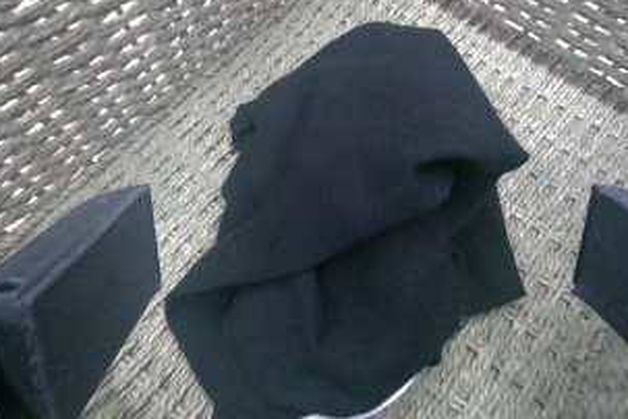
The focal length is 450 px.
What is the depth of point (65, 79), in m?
0.196
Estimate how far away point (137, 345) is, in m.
0.204
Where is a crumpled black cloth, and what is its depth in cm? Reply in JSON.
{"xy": [365, 222], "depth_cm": 15.5}
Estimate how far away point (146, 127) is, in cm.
25.4
